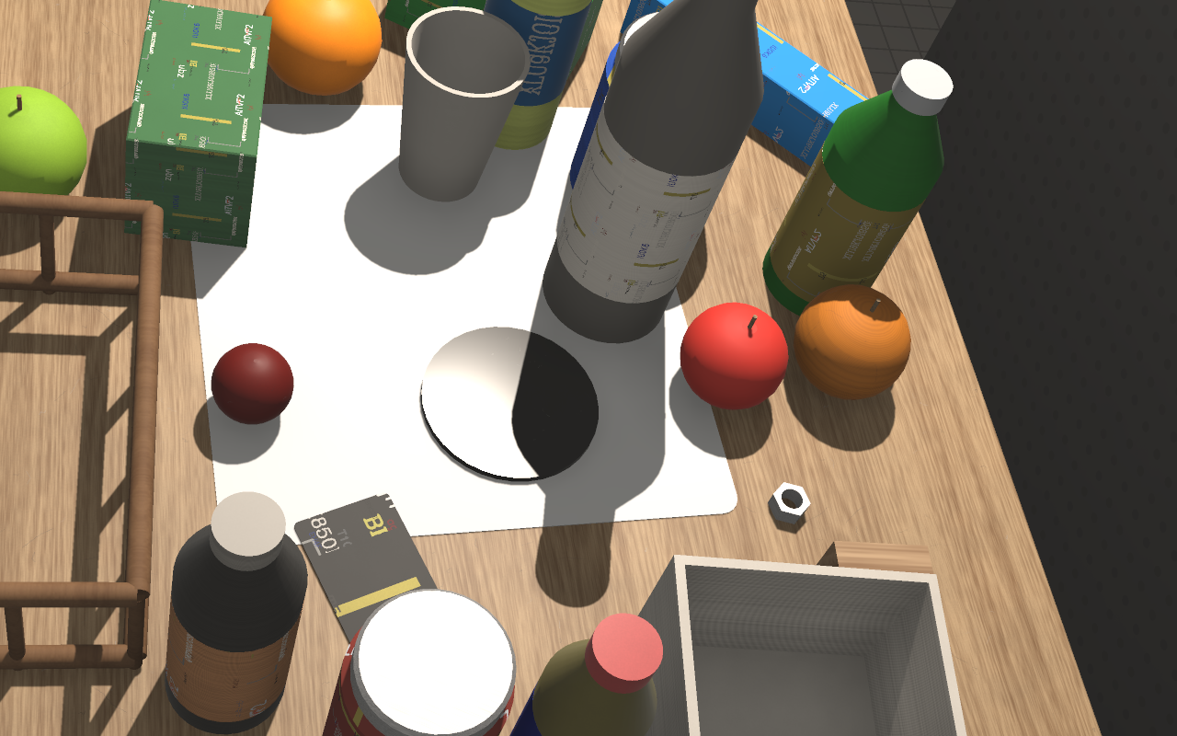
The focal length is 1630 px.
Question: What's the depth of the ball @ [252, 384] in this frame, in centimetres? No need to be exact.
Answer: about 84 cm

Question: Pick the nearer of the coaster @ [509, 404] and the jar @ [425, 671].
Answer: the jar

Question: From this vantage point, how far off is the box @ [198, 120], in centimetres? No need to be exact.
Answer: about 87 cm

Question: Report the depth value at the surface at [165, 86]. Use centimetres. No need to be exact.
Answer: about 88 cm

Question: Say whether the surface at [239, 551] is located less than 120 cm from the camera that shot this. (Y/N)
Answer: Y

